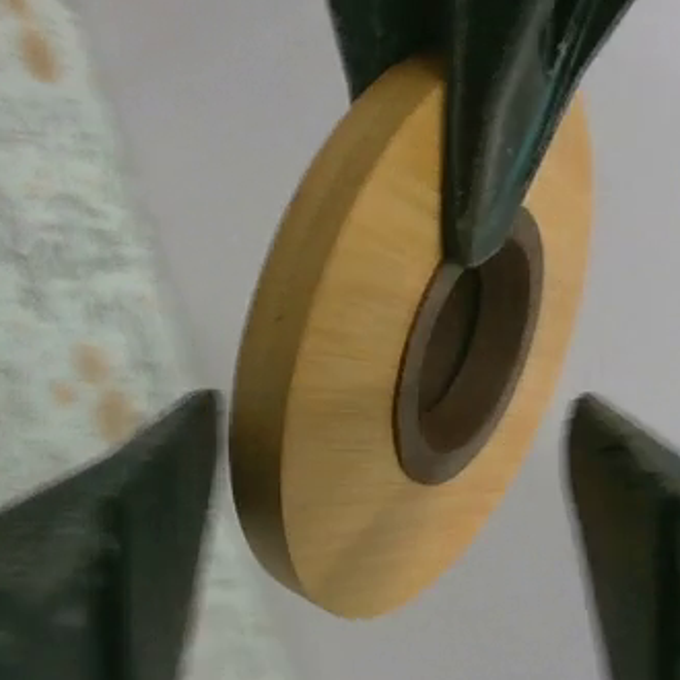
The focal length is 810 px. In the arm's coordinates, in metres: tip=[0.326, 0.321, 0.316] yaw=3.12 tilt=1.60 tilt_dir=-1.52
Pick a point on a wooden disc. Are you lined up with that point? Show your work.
Wooden disc: pixel (357, 534)
Where the gripper would land if it went straight down: (390, 411)
Error right in the image ≈ 0.012 m (as if seen from straight overhead; perspective puts the point's pixel left of the landing spot)
Error up in the image ≈ -0.017 m
Image right, in the arm's axes = (cos(yaw), sin(yaw)) = (cos(3.12), sin(3.12)) = (-1.000, 0.022)
Image up, in the arm's axes = (-sin(yaw), cos(yaw)) = (-0.022, -1.000)
Move = error right · image right + error up · image up = 0.012 · (-1.000, 0.022) + (-0.017) · (-0.022, -1.000) = (-0.012, 0.017) m
Target = tip + move = (0.326, 0.321) + (-0.012, 0.017) = (0.314, 0.338) m
Distance to move = √((-0.012)² + 0.017²) = 0.021 m
Lined up (within 0.02 m)? 0.021 ≥ 0.02, so no
